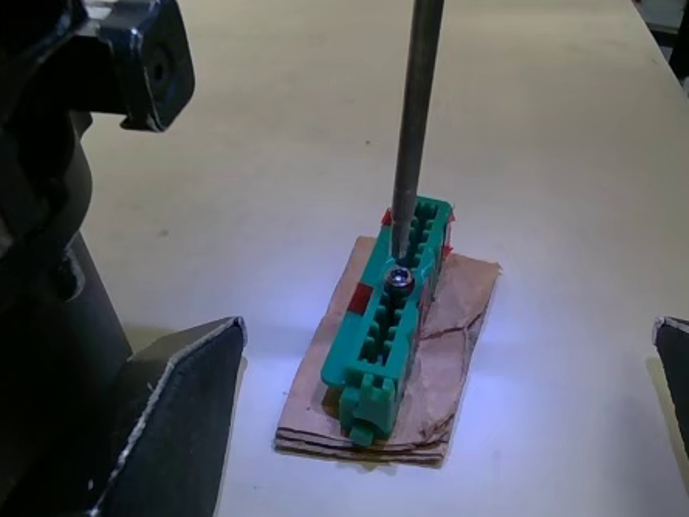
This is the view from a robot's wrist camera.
<question>Depth to the small green box, please. No need to be exact. Reply in plain English.</question>
<answer>Close to 10 centimeters.</answer>
<question>Give me the depth of the spot at pixel (572, 384). No need to be exact. Reply in plain English.</question>
<answer>It's roughly 10 centimeters from the lens.</answer>
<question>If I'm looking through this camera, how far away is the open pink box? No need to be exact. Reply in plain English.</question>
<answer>There isn't an open pink box in this view.</answer>
